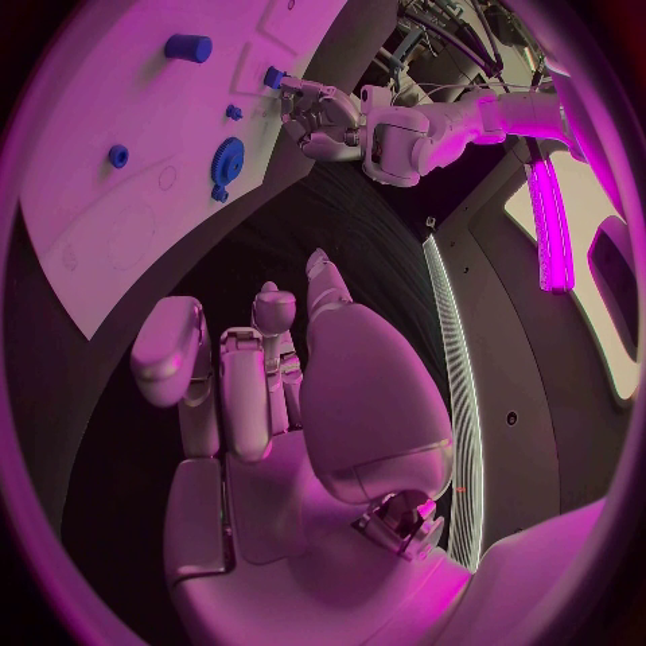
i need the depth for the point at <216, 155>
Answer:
0.160 m
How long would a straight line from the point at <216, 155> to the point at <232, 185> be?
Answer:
0.073 m
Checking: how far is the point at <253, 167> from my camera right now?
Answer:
0.255 m
